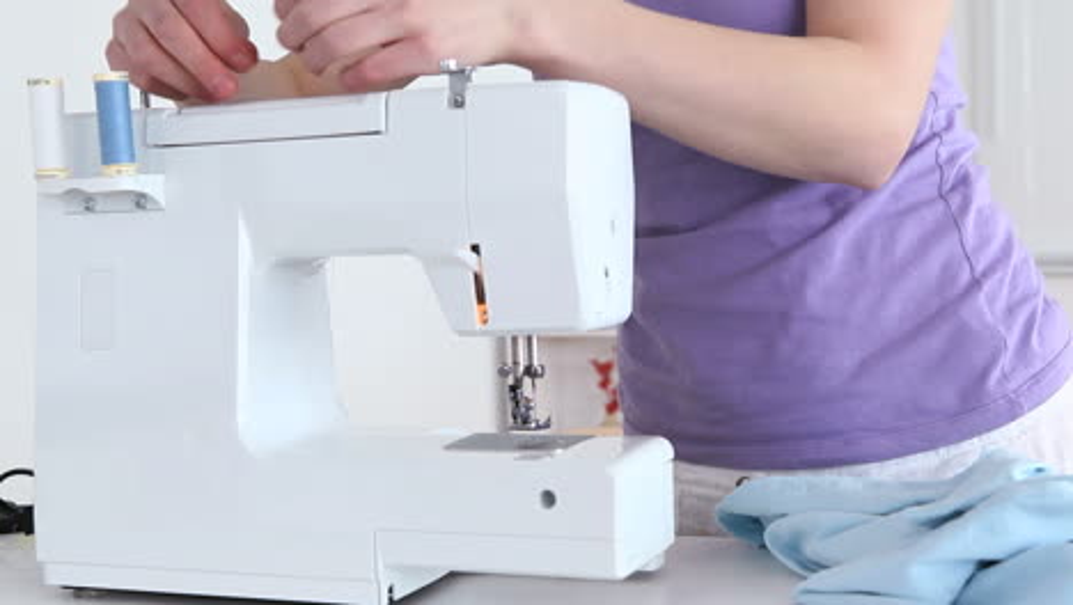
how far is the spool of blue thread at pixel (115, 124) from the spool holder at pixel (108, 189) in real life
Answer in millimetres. They're about 38 mm apart.
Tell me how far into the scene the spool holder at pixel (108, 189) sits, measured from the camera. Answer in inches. Close to 57.3 in.
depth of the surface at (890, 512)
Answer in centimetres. Roughly 139.2 cm.
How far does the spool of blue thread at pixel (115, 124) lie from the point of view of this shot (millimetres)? Roughly 1451 mm from the viewpoint.
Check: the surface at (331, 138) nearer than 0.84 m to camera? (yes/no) no
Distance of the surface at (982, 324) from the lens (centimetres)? 158.8 cm.
